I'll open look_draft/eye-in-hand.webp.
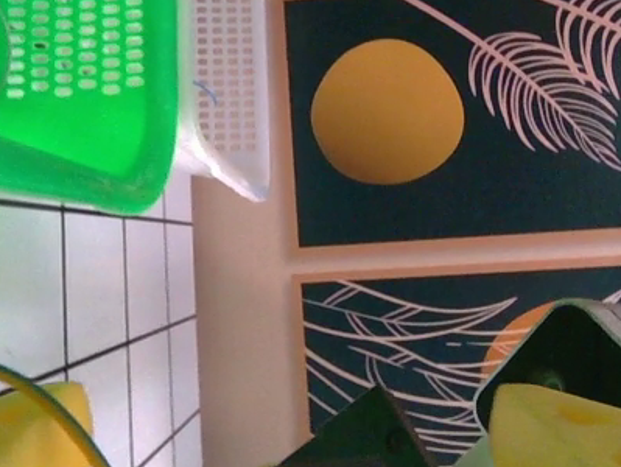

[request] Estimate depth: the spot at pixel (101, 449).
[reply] 43 cm
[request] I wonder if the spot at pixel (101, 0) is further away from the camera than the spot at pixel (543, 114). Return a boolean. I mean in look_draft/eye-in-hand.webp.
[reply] false
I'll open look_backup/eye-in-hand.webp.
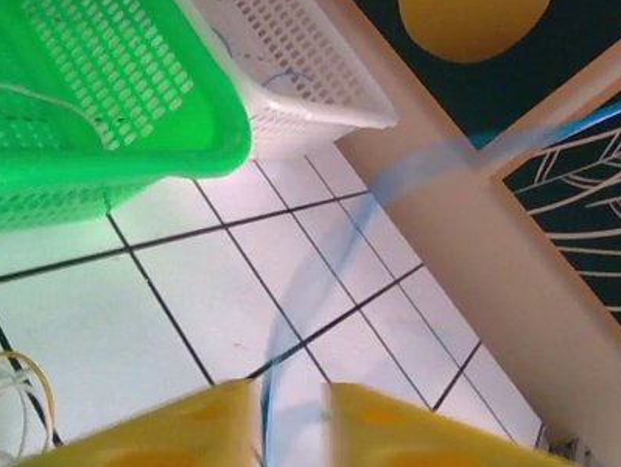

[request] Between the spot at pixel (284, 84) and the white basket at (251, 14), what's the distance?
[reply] 9 cm
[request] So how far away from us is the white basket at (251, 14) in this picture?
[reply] 63 cm
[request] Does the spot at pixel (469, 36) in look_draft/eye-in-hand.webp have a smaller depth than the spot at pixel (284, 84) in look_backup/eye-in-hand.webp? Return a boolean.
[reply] false
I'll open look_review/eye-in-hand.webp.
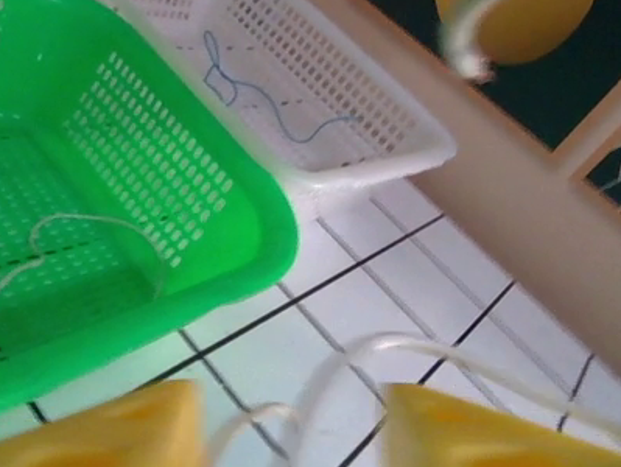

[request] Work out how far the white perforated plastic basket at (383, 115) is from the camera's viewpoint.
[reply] 57 cm
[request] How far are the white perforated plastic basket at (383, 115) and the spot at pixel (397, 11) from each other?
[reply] 23 cm
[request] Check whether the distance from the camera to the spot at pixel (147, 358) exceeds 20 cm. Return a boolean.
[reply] true
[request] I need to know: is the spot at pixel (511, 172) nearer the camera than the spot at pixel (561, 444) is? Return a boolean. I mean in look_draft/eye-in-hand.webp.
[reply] false
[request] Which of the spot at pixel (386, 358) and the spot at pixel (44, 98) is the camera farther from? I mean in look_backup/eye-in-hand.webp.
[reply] the spot at pixel (386, 358)
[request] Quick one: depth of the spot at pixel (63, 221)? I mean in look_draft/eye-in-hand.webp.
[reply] 39 cm
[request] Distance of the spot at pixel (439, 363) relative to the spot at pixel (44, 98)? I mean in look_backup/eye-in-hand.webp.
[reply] 40 cm
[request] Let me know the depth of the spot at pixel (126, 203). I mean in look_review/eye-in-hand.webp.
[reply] 39 cm
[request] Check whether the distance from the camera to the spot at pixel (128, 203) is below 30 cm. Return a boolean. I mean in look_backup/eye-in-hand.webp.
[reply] false
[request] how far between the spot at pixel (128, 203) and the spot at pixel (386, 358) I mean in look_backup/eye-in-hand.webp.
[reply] 24 cm
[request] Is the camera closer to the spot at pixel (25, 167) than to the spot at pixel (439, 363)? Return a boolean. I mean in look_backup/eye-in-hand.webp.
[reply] true
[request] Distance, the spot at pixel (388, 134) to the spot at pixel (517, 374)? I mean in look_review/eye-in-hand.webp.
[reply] 24 cm
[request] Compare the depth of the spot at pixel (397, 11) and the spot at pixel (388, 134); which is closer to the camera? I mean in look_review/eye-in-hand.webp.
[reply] the spot at pixel (388, 134)
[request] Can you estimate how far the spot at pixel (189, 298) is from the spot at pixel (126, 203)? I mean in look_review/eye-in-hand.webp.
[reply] 16 cm
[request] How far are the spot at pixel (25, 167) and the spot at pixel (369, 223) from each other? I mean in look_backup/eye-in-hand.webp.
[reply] 48 cm
